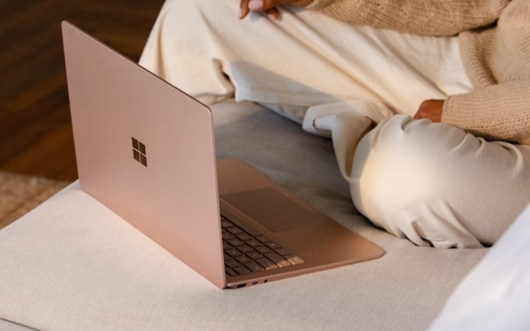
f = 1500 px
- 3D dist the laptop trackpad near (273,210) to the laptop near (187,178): 0.2 metres.
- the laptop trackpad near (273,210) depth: 1.9 metres.
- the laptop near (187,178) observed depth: 1.7 metres.
